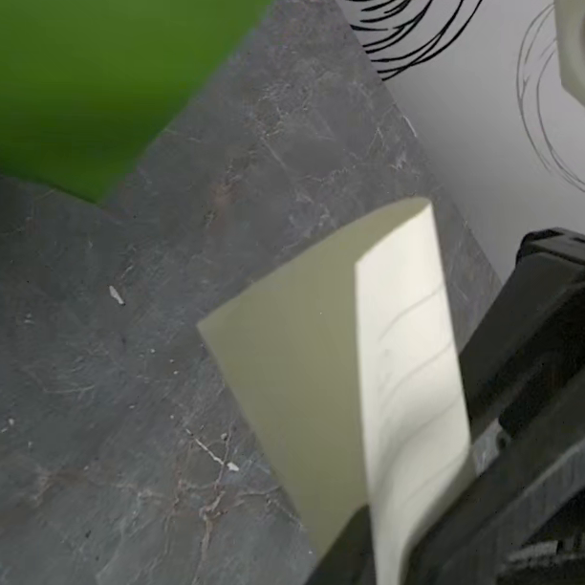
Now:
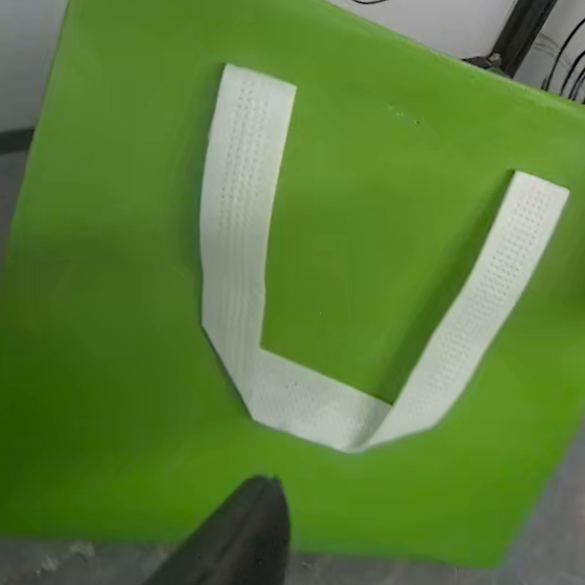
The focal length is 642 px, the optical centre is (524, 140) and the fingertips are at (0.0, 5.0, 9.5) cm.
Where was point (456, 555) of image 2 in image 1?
[35, 171]
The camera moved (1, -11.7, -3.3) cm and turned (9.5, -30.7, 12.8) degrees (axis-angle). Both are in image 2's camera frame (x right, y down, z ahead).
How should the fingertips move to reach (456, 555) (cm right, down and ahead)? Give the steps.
In image 1: (35, 171)
Lens distortion: small, but non-square pixels can throw off triangulation
Depth by eye ≈ 31.2 cm
Right of the camera ≈ -3.3 cm
Down from the camera ≈ 18.9 cm
Offset = (right, down, depth) - fingertips = (-3.3, 18.9, 31.2) - (0.0, 5.0, 9.5) = (-3.3, 13.9, 21.7) cm
Would the fingertips close on that exact spot? no
